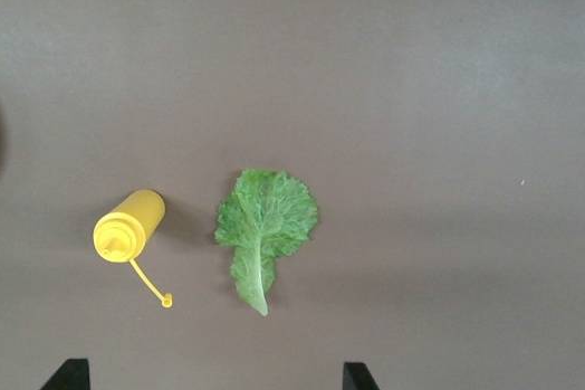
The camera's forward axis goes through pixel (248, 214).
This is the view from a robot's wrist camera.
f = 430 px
From the gripper's fingertips, what is the position of the yellow squeeze bottle, in mm? Axes: x right, y down, z forward. Answer: [-100, -44, 219]
How would the fingertips need to move, in mm along the camera axes x right, y down, z forward, to reach the green lettuce leaf? Give x, y, z. Answer: [36, -61, 350]
